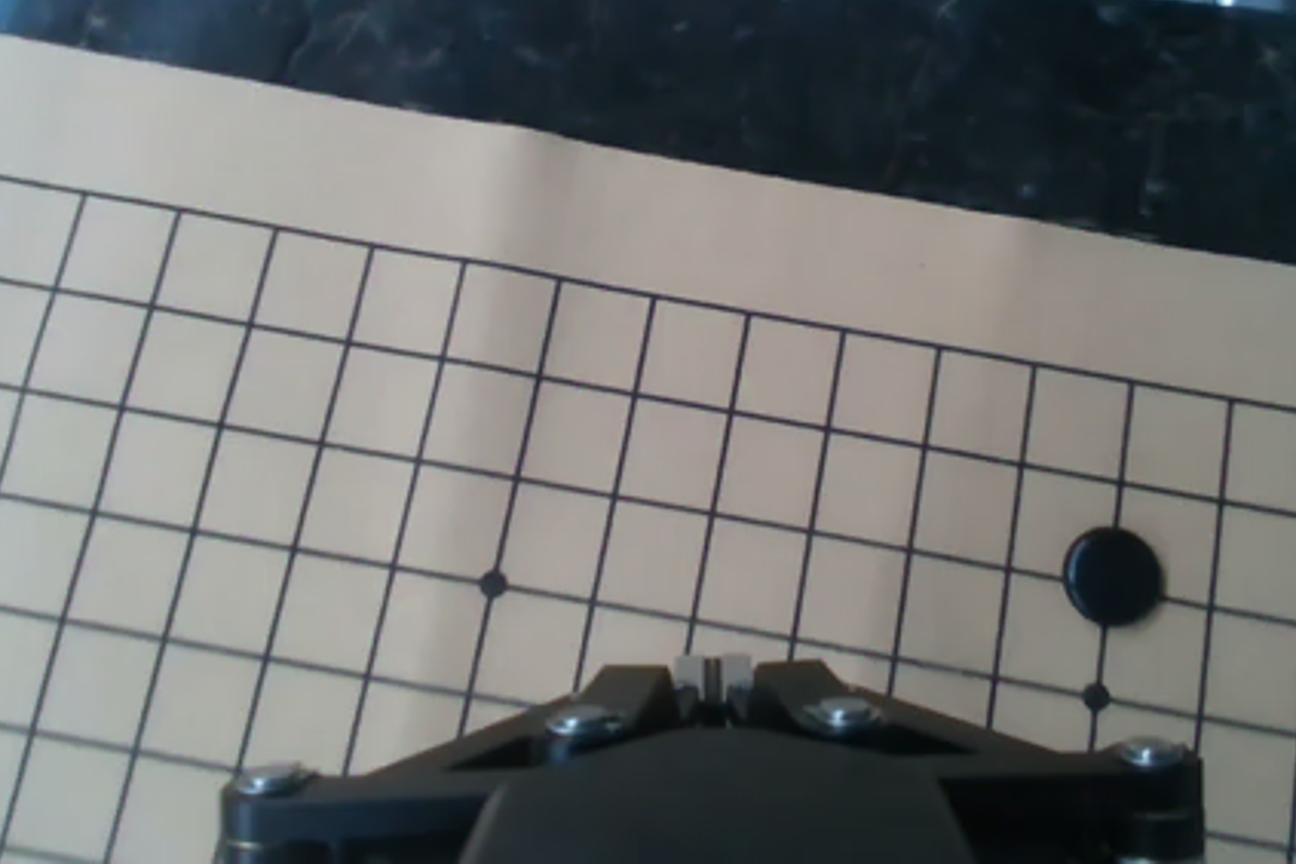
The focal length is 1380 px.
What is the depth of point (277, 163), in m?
0.330
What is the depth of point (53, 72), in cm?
33.4
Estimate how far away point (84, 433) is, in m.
0.314
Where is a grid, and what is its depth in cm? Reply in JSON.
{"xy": [234, 491], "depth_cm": 31.2}
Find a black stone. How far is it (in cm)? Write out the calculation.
Position in the image: (1113, 571)
Endpoints: (1115, 528), (1115, 626)
Size in pixels = 626 − 528 = 98 px
True size ≈ 2.1 cm
Distance from the camera = focal length × true size / size in pixels = 1380 × 2.1 / 98 = 29.6 cm
